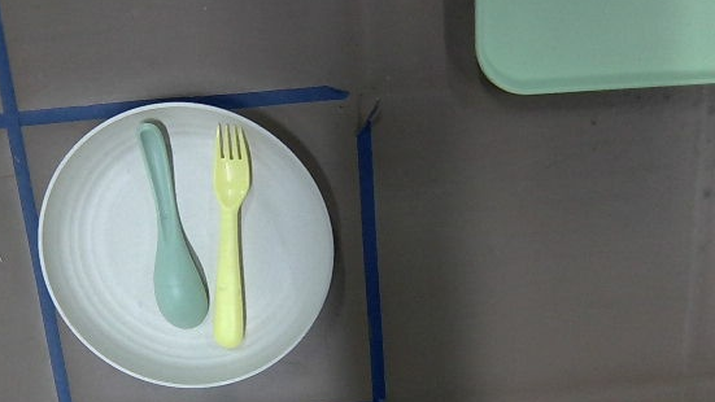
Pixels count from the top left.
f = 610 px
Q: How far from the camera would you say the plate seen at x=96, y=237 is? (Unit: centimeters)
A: The estimated depth of the plate seen at x=96, y=237 from the camera is 43.4 centimeters.
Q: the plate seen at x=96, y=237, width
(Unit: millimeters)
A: The physical width of the plate seen at x=96, y=237 comes out to 200 millimeters.
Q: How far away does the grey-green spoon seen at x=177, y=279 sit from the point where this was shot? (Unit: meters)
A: From where the picture was taken, the grey-green spoon seen at x=177, y=279 is about 0.433 meters away.
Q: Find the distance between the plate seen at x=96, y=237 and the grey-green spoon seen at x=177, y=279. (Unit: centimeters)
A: The straight-line distance between the plate seen at x=96, y=237 and the grey-green spoon seen at x=177, y=279 is 6.5 centimeters.
